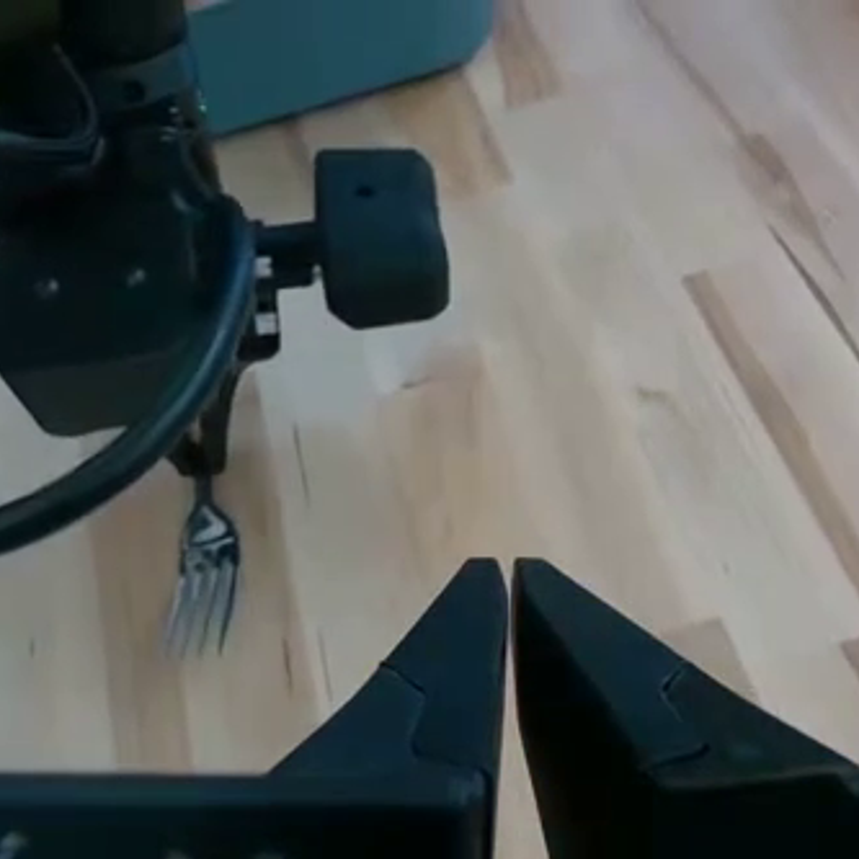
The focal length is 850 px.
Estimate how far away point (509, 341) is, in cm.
33.7
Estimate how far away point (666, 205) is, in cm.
36.1
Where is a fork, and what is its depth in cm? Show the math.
Pixel: (202, 604)
Endpoints: (193, 648), (220, 509)
Size in the image = sqrt((220 - 193)^2 + (648 - 509)^2) = 142 px
Real size: about 5.2 cm
Distance = focal length * real size / size in the image = 850 * 5.2 / 142 = 31.1 cm
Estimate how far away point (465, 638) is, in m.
0.081
